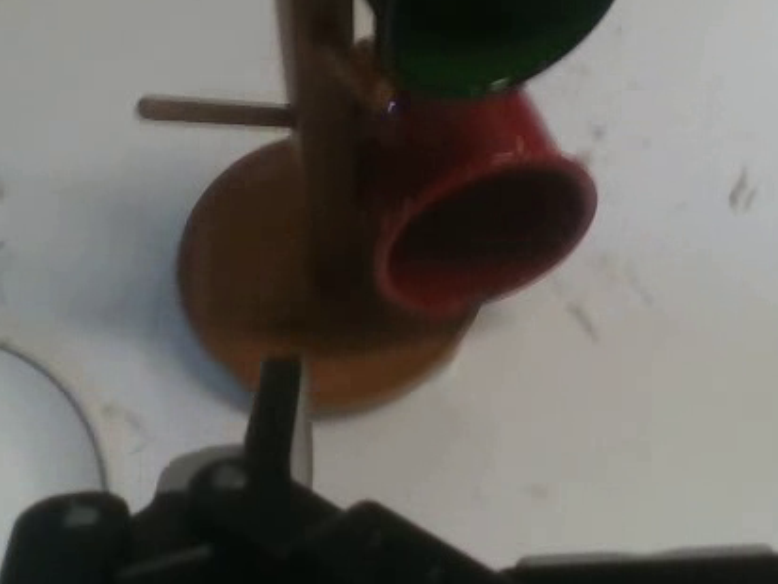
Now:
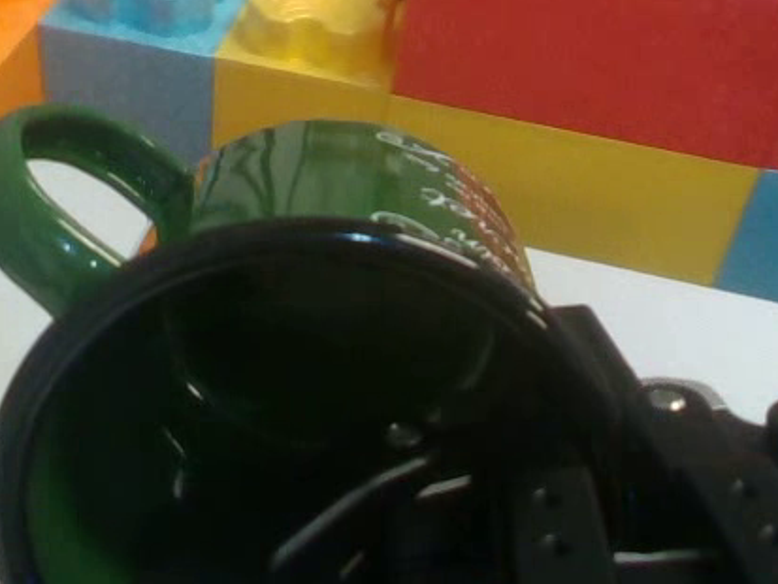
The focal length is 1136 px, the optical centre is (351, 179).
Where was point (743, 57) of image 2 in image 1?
out of view
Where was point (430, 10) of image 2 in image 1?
out of view
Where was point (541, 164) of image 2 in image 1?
out of view
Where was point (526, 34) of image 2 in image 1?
out of view
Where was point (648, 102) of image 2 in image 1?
out of view
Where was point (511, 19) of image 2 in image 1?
out of view
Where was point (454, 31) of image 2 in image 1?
out of view
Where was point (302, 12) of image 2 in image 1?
out of view
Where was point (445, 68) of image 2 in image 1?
out of view
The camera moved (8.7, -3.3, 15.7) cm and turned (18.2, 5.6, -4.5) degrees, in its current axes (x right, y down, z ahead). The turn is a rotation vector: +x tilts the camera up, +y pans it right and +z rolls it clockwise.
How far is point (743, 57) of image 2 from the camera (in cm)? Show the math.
Match in image 1: out of view, so can't triangulate
Estimated depth ~ 86.5 cm
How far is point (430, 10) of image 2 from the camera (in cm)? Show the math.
Match in image 1: out of view, so can't triangulate
Estimated depth ~ 88.1 cm
